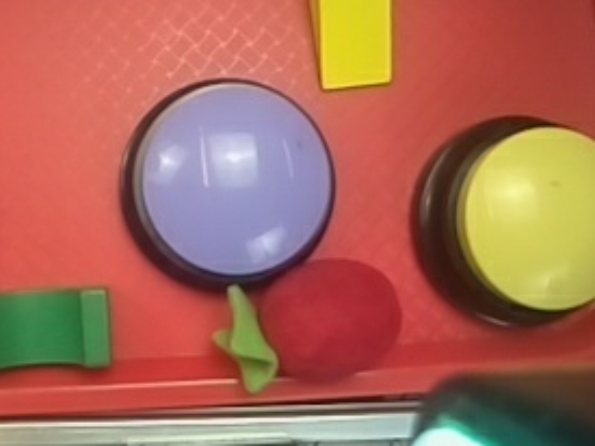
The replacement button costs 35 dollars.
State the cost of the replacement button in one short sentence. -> The replacement button costs 35 dollars.
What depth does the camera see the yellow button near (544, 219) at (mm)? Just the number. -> 293
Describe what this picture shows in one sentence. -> A red textured surface holds a purple and a yellow round button with dark bases, a red toy fruit or vegetable with a green leafy top, a green curved block and part of a yellow block.
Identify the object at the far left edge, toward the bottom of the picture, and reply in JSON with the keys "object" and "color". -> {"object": "block with a curved cutout", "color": "green"}
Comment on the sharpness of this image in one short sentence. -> The image is somewhat soft and blurry.
